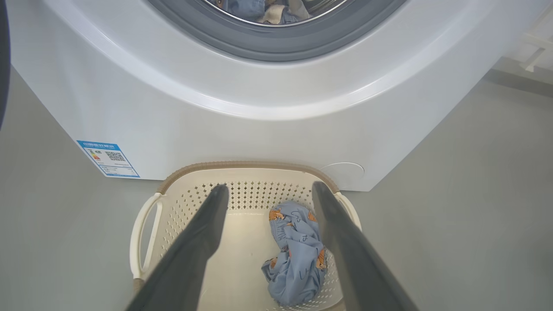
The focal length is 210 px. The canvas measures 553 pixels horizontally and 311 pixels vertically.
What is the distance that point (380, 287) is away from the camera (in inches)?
2.18

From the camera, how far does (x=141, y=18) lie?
0.210 m

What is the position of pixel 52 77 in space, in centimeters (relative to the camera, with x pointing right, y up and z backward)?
(-25.8, 8.3, -23.2)

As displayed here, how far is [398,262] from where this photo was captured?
15.14 inches

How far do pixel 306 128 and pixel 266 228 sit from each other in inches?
8.32

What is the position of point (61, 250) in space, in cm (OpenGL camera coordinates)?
(-34.2, -16.2, -32.1)

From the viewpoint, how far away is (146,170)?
37.3 centimetres

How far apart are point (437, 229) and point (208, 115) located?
51.4 centimetres

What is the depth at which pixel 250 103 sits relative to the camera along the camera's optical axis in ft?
0.905

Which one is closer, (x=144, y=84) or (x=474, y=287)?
(x=144, y=84)

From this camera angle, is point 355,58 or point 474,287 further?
point 474,287

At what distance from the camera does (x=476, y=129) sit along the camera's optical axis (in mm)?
695

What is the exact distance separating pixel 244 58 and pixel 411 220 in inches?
18.08

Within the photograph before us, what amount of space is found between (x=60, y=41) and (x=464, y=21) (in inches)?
15.97

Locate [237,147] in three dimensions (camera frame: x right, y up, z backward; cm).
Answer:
(-5.9, 0.4, -33.0)

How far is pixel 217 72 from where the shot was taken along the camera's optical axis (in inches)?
9.91

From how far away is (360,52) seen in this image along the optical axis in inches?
8.97

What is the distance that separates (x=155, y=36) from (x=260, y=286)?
0.380 meters

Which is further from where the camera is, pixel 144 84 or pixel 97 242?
pixel 97 242

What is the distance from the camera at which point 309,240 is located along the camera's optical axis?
0.970 feet

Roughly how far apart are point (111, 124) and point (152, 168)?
0.108m
